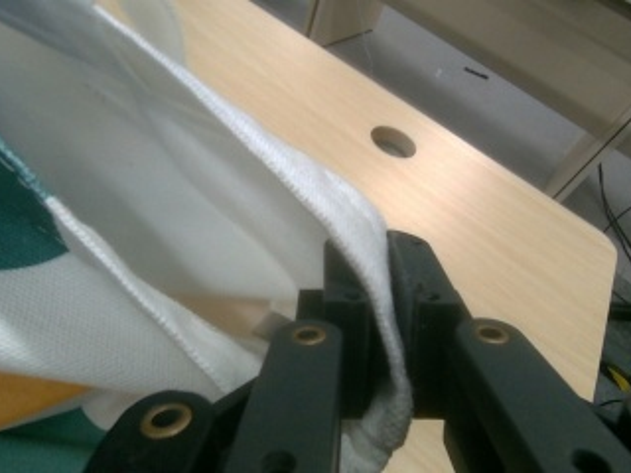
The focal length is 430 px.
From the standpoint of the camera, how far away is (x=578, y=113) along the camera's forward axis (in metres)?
1.425

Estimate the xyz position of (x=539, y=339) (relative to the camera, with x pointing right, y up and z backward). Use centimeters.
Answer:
(17.3, -8.0, -32.3)

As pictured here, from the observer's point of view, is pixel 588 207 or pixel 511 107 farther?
pixel 511 107

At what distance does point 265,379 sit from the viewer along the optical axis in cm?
6.1

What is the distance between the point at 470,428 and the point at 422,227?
0.311 m

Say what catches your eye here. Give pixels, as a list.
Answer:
- white rim fabric (350, 227)

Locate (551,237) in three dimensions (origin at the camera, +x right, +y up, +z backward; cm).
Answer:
(23.1, -0.1, -41.0)

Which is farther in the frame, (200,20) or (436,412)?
(200,20)

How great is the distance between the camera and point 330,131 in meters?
0.413

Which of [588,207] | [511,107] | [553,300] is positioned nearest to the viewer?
[553,300]

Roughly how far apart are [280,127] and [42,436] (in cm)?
29.1

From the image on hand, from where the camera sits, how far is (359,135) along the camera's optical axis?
42.5cm

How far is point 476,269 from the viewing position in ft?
1.154

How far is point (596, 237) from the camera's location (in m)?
0.431

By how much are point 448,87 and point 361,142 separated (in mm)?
1920

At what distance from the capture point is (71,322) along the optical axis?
4.00 inches

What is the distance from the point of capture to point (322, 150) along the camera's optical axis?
0.392 metres

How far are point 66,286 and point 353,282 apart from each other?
69 millimetres
